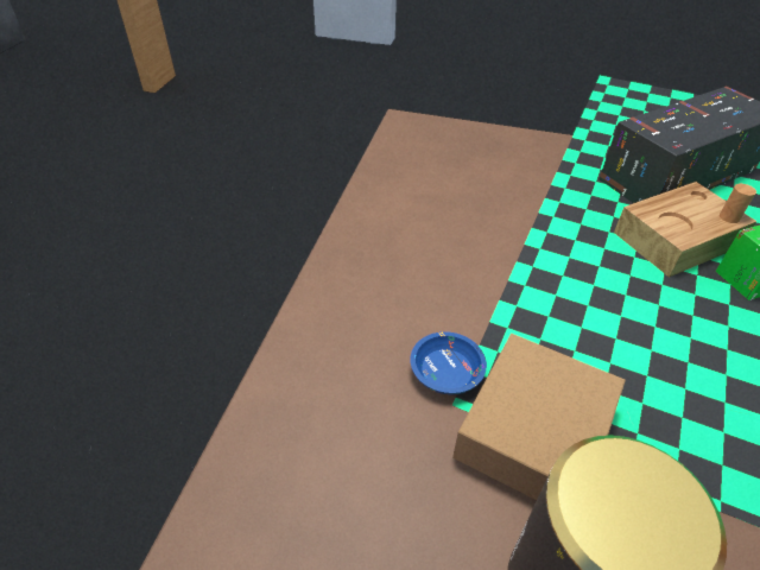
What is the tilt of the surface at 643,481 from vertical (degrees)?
90 deg

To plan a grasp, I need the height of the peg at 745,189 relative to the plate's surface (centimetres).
3 centimeters

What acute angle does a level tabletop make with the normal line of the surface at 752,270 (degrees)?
0 deg

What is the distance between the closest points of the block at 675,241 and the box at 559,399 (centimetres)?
16 centimeters

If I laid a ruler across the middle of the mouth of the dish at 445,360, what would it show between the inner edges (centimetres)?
5 centimeters

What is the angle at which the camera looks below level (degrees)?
45 deg

